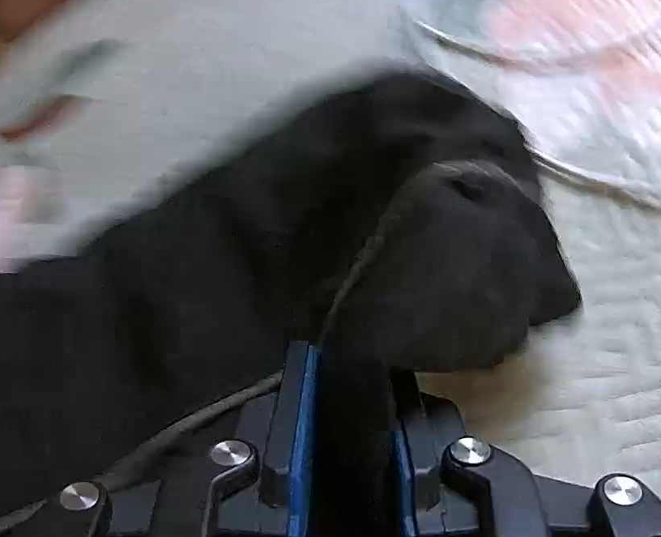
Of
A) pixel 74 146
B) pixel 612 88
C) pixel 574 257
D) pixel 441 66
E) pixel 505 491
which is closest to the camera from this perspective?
pixel 505 491

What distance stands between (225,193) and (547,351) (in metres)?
0.132

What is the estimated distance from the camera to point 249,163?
18.9 cm

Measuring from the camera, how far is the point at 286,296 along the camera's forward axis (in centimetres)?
16.9

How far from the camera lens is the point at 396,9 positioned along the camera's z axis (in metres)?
0.281

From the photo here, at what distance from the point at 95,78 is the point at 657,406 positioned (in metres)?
0.406

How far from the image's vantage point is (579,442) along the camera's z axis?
13.9cm

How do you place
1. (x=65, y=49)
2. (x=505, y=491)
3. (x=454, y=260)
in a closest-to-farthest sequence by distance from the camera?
(x=505, y=491) < (x=454, y=260) < (x=65, y=49)

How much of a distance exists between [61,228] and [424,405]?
242 mm

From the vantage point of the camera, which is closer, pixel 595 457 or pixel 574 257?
pixel 595 457

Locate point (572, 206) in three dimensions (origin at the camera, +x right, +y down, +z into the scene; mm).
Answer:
(96, -24, 181)

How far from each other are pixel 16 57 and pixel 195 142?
0.357m

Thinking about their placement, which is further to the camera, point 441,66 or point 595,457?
point 441,66

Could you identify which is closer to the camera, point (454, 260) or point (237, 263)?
point (454, 260)

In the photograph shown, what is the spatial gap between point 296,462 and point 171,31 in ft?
1.185

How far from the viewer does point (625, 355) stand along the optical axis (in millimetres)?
148

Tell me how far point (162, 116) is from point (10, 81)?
0.265 m

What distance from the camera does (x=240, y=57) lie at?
0.964 ft

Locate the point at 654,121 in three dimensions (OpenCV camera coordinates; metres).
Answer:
(0.152, -0.067, 0.190)

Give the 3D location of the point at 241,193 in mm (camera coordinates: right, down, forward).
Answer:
(-33, -28, 183)

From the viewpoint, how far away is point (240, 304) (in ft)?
0.564

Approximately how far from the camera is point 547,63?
0.738ft

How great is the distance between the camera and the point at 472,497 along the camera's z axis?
0.072 meters
